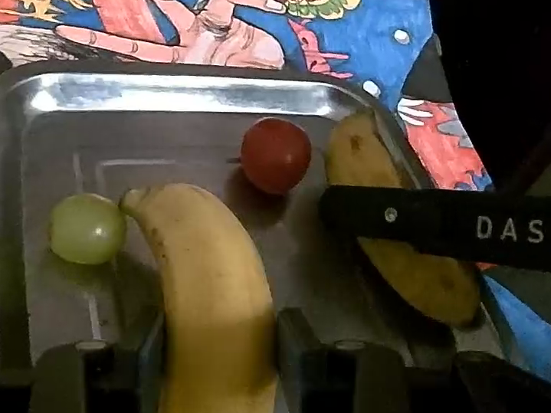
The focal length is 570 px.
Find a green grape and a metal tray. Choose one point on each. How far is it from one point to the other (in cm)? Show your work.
Green grape: pixel (84, 225), depth ≈ 18.9 cm
Metal tray: pixel (54, 128), depth ≈ 24.1 cm
Difference across the image ≈ 4.6 cm
Depth difference = 24.1 − 18.9 = 5.2 cm
Total distance = √(difference across the image² + depth difference²) = √(4.6² + 5.2²) = 6.9 cm
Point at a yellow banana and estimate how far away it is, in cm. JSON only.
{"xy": [216, 404], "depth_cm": 12.8}
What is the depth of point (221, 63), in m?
0.296
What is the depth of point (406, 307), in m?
0.222
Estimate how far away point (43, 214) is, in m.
0.209
